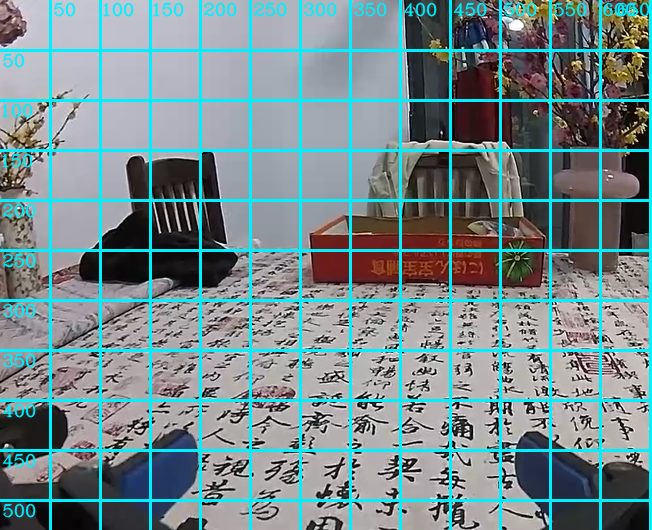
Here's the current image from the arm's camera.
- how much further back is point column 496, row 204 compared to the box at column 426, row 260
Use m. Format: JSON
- {"estimate_m": 0.87}
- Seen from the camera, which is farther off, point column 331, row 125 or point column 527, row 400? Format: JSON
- {"estimate": "point column 331, row 125"}
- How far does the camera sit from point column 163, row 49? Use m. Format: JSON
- {"estimate_m": 1.29}
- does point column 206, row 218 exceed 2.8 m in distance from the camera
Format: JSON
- {"estimate": false}
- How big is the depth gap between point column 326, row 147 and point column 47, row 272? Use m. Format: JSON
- {"estimate_m": 1.29}
